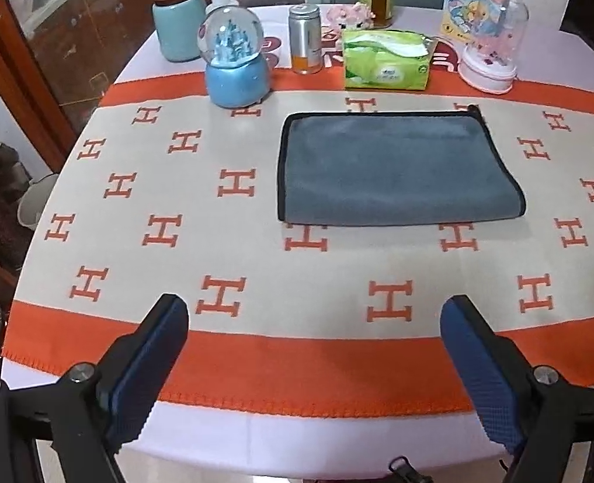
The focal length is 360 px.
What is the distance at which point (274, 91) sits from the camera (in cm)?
54.4

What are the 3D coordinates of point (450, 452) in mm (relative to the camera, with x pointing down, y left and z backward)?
(206, -142, -279)

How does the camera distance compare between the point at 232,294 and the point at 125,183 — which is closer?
the point at 232,294

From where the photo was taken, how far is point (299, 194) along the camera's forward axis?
400 mm

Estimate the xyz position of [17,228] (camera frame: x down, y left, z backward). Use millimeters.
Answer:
(-18, 1257, -1257)

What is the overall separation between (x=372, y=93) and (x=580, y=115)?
1.363ft

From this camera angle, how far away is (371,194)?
0.41m

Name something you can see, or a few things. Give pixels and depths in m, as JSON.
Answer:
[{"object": "can", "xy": [305, 48], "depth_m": 0.525}, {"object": "green tissue pack", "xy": [385, 61], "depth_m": 0.485}, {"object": "grey towel", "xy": [394, 167], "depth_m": 0.434}, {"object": "blue snow globe", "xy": [235, 65], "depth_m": 0.469}, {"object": "pink dome", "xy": [490, 54], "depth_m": 0.483}, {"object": "round table", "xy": [371, 445], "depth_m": 0.293}]

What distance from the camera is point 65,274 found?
40.1 centimetres

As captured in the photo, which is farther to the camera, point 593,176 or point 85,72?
point 85,72

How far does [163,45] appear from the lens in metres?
0.59

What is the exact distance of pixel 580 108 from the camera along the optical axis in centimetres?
49.8

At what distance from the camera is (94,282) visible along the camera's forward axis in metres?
0.39

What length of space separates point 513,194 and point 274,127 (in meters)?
0.34

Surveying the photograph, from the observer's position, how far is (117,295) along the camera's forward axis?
15.13 inches

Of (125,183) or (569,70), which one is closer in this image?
(125,183)

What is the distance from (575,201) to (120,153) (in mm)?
689

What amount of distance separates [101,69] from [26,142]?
52.8cm
